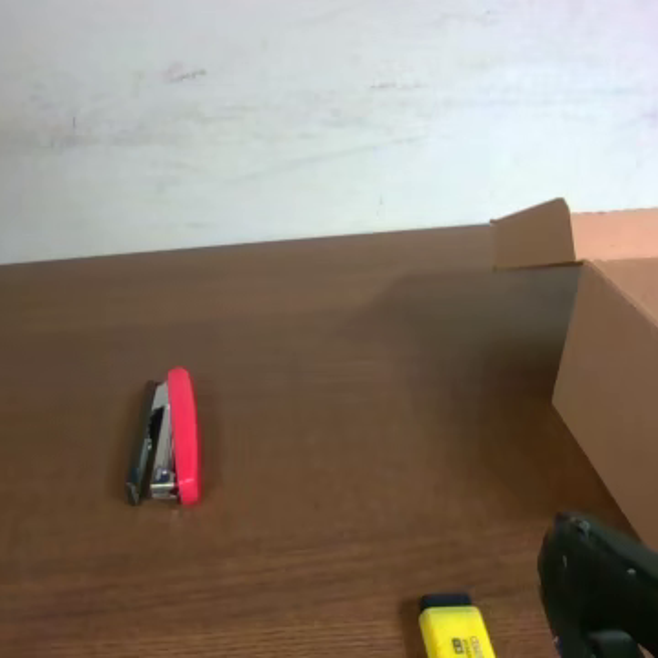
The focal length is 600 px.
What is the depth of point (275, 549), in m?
0.295
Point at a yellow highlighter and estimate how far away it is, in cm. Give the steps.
Pixel: (457, 627)
Edges: (419, 625), (485, 625)
Apparent size = 485 - 419 = 66 px
Physical size ≈ 2.6 cm
Distance = focal length · physical size / apparent size = 600 · 2.6 / 66 = 23.6 cm
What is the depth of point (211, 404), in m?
0.399
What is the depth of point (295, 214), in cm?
61.7
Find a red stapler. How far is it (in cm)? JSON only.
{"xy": [167, 439], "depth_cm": 34.6}
